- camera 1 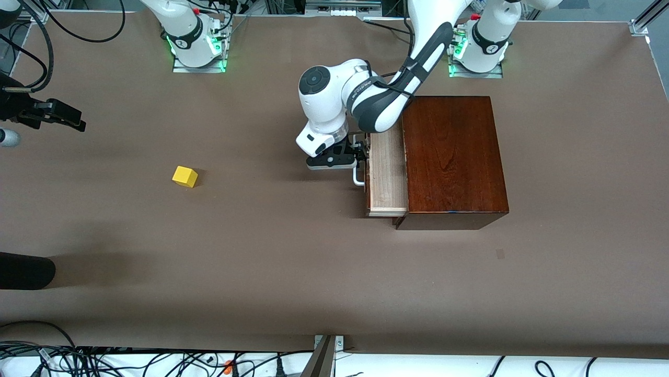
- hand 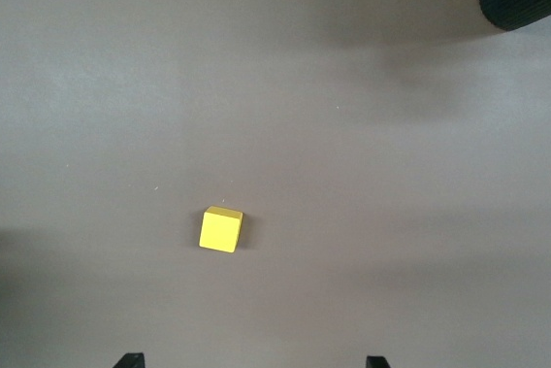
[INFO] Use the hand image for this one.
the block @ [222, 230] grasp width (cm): 5.4
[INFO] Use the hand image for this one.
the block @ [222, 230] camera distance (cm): 51.6
